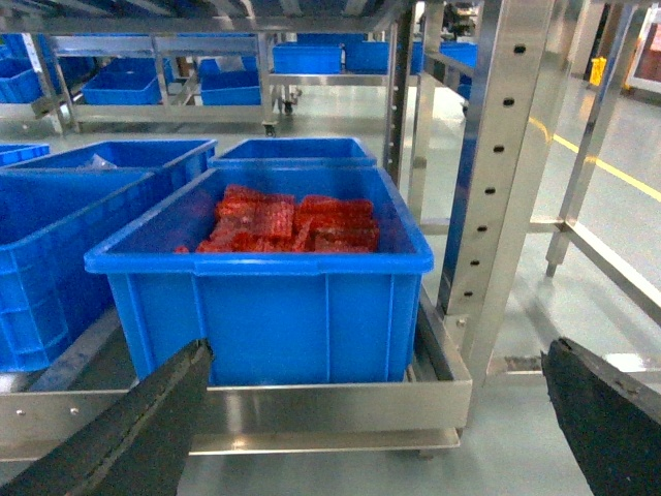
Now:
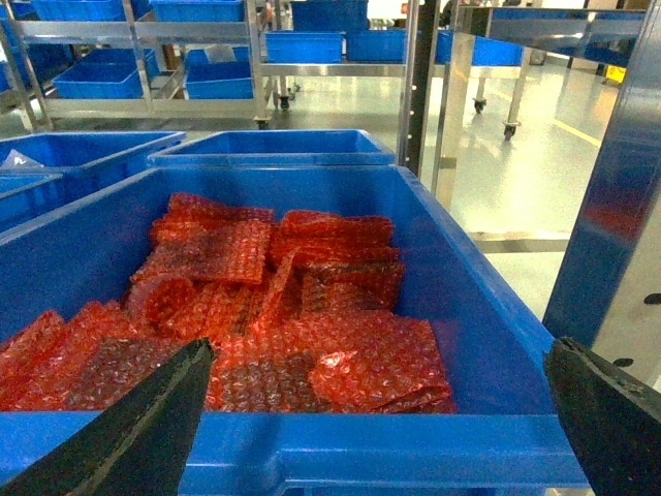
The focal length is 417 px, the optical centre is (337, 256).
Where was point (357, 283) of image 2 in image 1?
[350, 241]
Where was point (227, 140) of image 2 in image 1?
[251, 145]
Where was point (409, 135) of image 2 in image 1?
[391, 143]
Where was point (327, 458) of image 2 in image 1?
[334, 263]
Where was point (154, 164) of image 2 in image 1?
[212, 165]
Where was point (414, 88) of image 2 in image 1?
[394, 108]
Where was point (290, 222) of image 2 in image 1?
[307, 202]
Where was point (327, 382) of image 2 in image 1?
hidden
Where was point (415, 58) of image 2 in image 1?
[394, 87]
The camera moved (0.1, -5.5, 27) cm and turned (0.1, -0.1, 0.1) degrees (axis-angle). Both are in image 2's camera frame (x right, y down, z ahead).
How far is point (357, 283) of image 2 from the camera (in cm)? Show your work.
Match in image 1: (350, 241)
Lens distortion: small
Corrected for the turn = (350, 241) rotated by (-0.1, 0.1, -0.1) degrees = (351, 242)
Parallax in y = 242 - 283 = -41 px
Pixels from centre = 242 - 256 = -14 px
Depth = (focal length × move down - pixels from centre × move ahead) / parallax = (417 × (-5.5) - (-14) × 27) / (-41) = (-2293.5 - (-378)) / (-41) = -1915.5 / (-41) = 46.7 cm
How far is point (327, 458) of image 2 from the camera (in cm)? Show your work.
Match in image 1: (334, 263)
Lens distortion: small
Corrected for the turn = (334, 263) rotated by (-0.1, 0.1, -0.1) degrees = (335, 264)
Parallax in y = 264 - 458 = -194 px
Pixels from centre = 264 - 256 = 8 px
Depth = (focal length × move down - pixels from centre × move ahead) / parallax = (417 × (-5.5) - 8 × 27) / (-194) = (-2293.5 - 216) / (-194) = -2509.5 / (-194) = 12.9 cm
